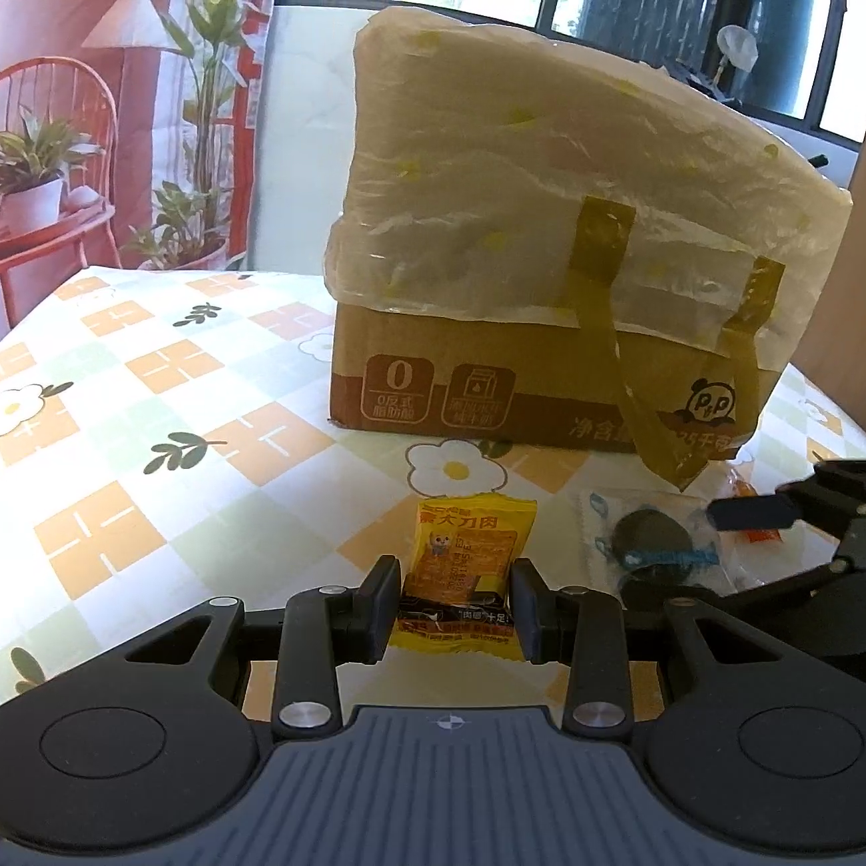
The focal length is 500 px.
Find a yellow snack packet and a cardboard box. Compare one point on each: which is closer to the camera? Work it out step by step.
Yellow snack packet: pixel (451, 609), depth ≈ 14.8 cm
Cardboard box: pixel (403, 374), depth ≈ 25.8 cm
Depths: 14.8 < 25.8
Answer: yellow snack packet
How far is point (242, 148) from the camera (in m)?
1.067
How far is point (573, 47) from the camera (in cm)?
15.6
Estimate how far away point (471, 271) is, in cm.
22.1
